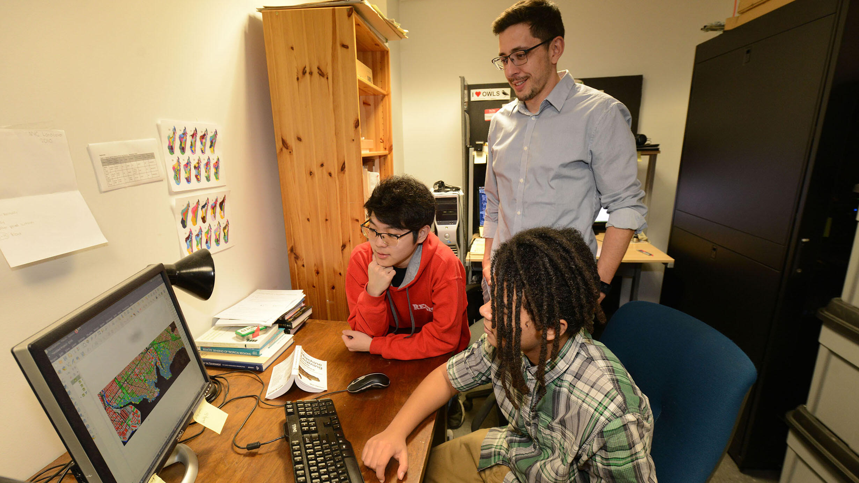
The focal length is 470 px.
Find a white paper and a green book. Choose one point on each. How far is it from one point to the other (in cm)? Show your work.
White paper: at (263, 305), depth ≈ 135.2 cm
Green book: at (241, 349), depth ≈ 117.6 cm
Difference across the image ≈ 8.6 cm
Depth difference = 135.2 - 117.6 = 17.6 cm
Straight-line distance = √(difference across the image² + depth difference²) = √(8.6² + 17.6²) = 19.6 cm
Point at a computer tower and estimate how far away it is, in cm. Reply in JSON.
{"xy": [451, 221], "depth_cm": 227.5}
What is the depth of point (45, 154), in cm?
88.2
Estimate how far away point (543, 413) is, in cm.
91.6
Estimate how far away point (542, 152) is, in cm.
134.2
